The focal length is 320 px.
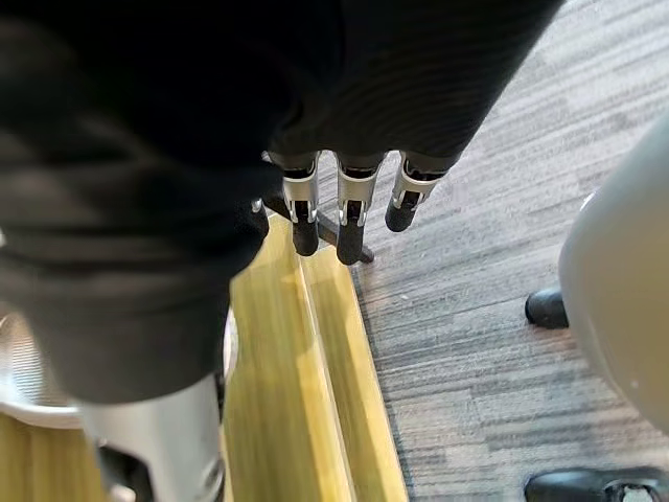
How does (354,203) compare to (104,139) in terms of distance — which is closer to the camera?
(104,139)

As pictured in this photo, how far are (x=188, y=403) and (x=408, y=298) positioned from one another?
22.05 inches

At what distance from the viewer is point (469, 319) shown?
1.773 feet

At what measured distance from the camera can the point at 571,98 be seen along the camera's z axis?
51.7 centimetres

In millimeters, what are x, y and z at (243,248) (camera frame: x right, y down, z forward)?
(-15, -3, 57)

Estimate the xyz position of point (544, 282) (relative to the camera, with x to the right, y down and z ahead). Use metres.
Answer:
(0.345, 0.031, 0.500)

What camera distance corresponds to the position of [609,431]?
439 mm

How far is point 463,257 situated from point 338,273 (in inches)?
8.82

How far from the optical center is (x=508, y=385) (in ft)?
1.65

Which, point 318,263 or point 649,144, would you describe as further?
point 318,263

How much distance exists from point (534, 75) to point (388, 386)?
610 millimetres

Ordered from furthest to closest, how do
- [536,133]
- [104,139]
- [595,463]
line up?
[536,133]
[595,463]
[104,139]

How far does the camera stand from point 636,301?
0.576 ft

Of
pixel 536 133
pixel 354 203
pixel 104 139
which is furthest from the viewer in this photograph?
pixel 536 133

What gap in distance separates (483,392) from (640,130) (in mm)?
473

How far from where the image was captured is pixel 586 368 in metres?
0.46

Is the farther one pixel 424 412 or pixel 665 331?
pixel 424 412

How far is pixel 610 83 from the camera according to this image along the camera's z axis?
49.5 cm

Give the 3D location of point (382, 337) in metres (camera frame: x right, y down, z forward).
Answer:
(0.105, 0.141, 0.601)

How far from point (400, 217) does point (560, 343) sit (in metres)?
0.47

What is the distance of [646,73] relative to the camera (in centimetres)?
47.4

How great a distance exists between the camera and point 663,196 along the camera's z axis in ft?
0.49
